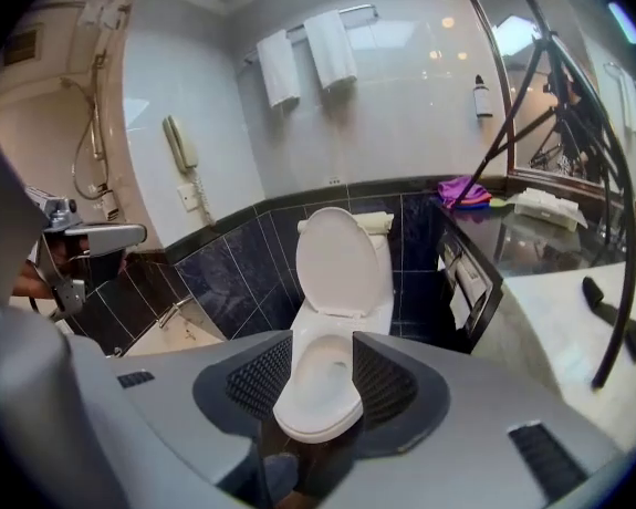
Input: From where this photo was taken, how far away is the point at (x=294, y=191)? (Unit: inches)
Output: 31.5
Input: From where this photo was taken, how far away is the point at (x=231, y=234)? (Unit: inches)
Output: 27.2
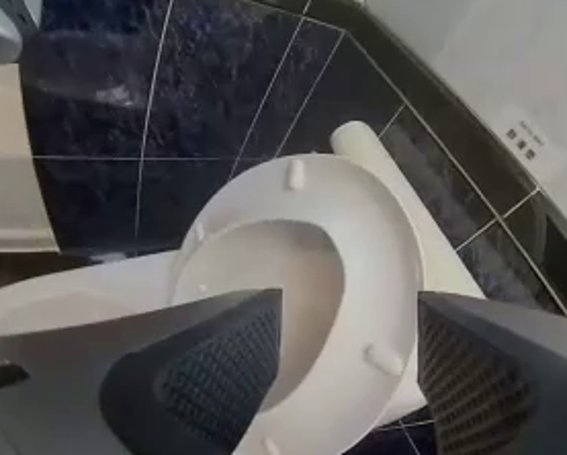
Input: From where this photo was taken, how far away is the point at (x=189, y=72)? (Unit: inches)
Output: 20.4
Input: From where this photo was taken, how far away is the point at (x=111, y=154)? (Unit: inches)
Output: 25.0
